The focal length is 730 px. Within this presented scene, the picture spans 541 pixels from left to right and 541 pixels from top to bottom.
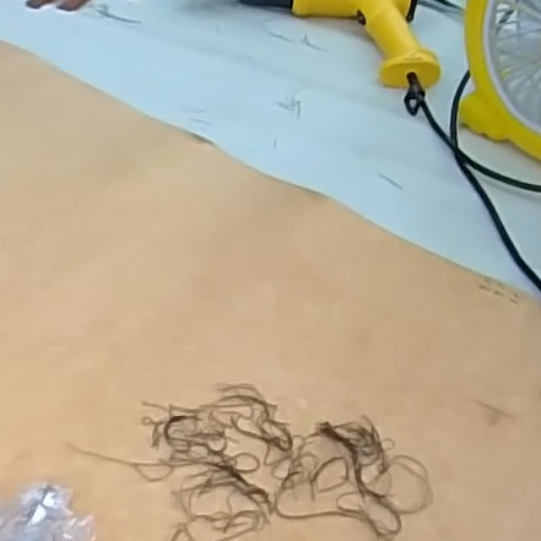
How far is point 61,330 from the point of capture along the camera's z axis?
51.0 cm

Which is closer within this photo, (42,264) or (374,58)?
(42,264)

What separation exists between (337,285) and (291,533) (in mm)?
198

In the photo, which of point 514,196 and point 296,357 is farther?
point 514,196

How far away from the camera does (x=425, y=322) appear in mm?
526

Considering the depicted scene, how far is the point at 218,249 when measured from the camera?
1.877 ft

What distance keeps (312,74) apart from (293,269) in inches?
11.90

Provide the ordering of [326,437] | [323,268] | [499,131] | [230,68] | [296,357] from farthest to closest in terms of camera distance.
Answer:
1. [230,68]
2. [499,131]
3. [323,268]
4. [296,357]
5. [326,437]

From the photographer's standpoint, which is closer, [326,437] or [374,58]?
[326,437]

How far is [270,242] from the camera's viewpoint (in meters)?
0.577

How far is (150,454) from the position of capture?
17.38 inches

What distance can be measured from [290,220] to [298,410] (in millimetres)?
182

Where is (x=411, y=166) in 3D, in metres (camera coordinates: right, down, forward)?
(0.130, -0.095, 0.663)

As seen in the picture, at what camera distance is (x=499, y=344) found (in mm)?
509

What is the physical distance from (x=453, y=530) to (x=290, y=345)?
162 millimetres

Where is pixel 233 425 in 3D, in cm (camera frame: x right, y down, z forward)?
(-2.2, 9.5, 45.7)

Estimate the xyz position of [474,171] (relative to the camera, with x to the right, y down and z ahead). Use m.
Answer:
(0.185, -0.090, 0.651)

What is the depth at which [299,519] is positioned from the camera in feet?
1.370

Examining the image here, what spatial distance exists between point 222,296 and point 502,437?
0.218 metres

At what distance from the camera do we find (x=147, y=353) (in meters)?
0.501

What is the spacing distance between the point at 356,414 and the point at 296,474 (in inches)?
2.32

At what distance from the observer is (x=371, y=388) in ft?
1.590

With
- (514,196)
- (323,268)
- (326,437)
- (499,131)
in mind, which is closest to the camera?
(326,437)
